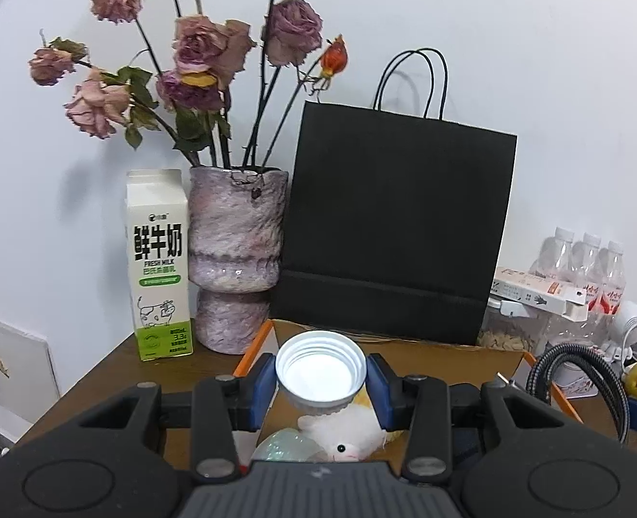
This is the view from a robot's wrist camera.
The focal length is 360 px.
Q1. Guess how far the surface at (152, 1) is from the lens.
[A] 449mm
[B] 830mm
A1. [A]

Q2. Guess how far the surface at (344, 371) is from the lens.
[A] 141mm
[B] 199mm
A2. [A]

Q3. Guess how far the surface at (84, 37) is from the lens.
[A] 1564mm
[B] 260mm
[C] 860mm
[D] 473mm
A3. [D]

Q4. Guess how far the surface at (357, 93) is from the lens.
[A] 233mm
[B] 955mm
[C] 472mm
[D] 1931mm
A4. [C]

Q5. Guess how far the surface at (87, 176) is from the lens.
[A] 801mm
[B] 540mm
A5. [B]

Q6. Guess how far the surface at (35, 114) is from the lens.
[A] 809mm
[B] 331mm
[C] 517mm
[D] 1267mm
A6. [C]

